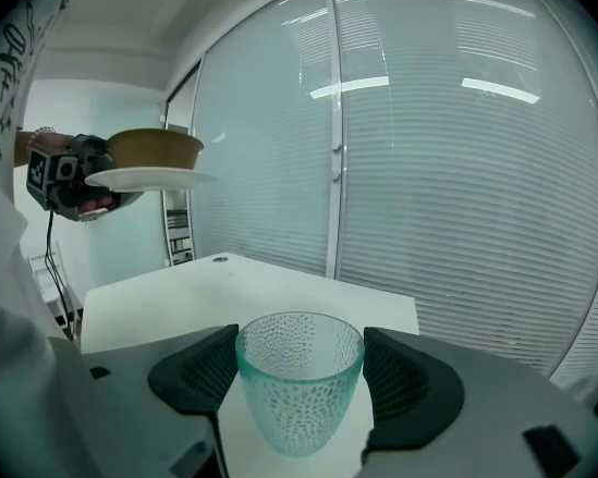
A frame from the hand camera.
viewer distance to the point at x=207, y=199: 95.8cm
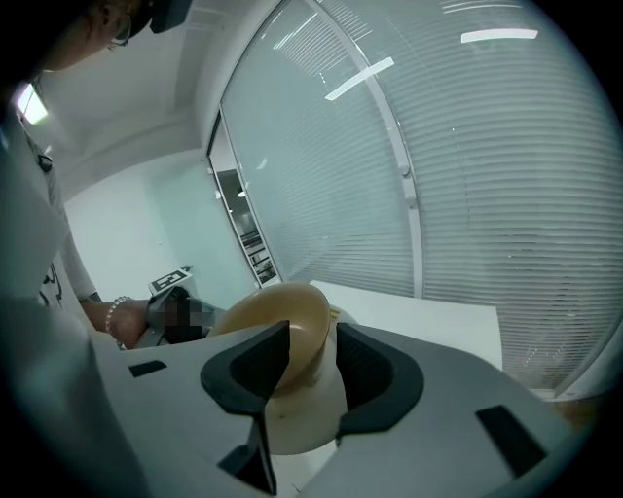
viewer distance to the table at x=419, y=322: 35.1cm
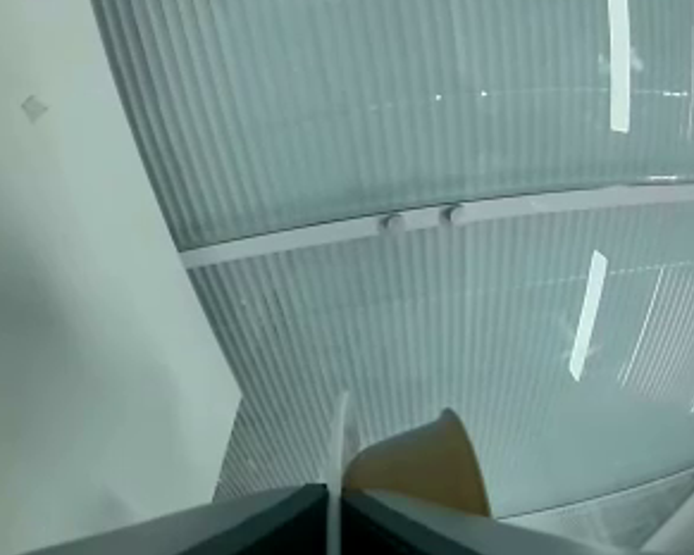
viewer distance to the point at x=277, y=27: 44.9cm
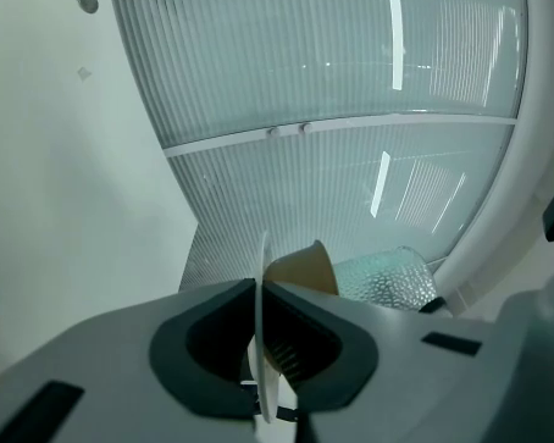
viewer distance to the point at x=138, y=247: 33.5cm
